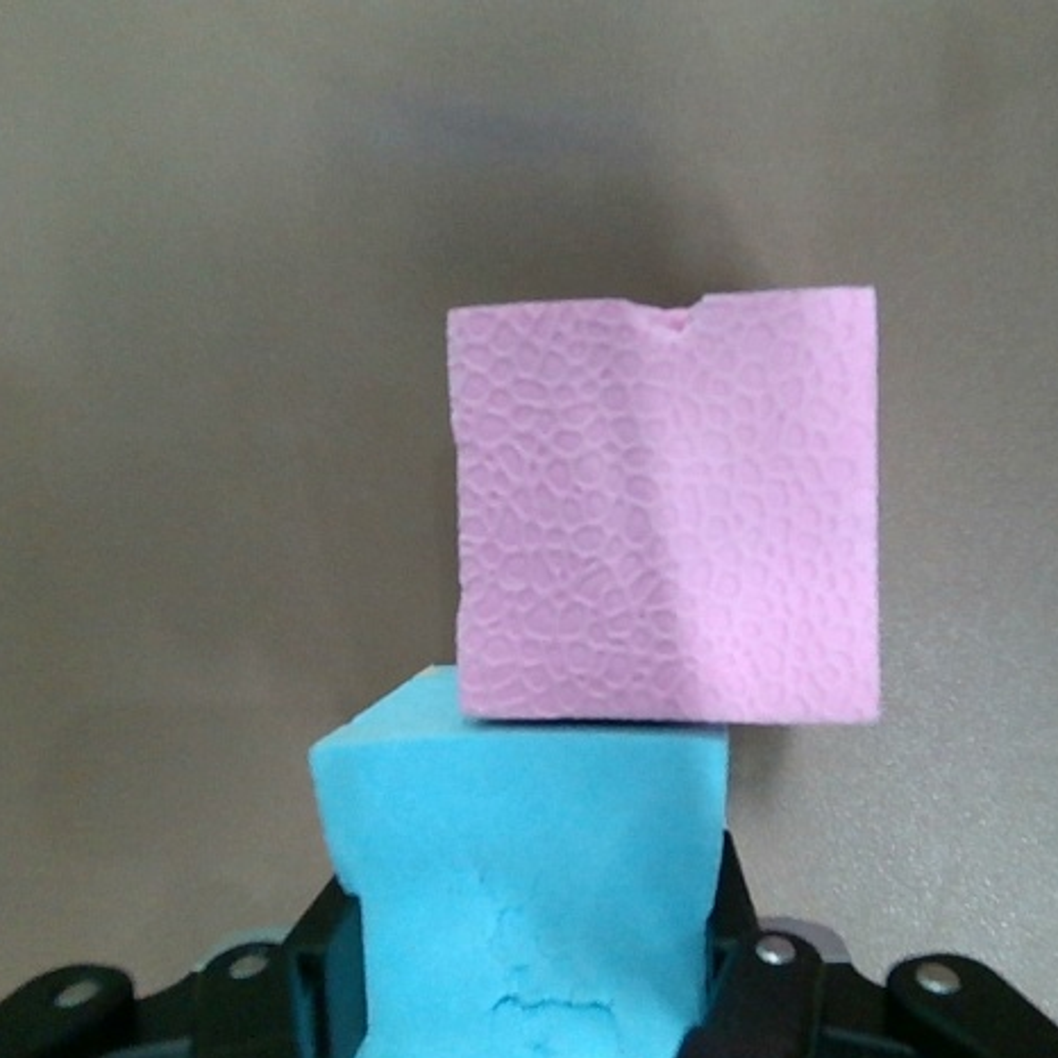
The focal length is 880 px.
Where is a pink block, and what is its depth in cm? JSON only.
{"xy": [666, 466], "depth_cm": 12.0}
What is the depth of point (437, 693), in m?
0.15
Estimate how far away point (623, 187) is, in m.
0.18
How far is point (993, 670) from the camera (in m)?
0.17
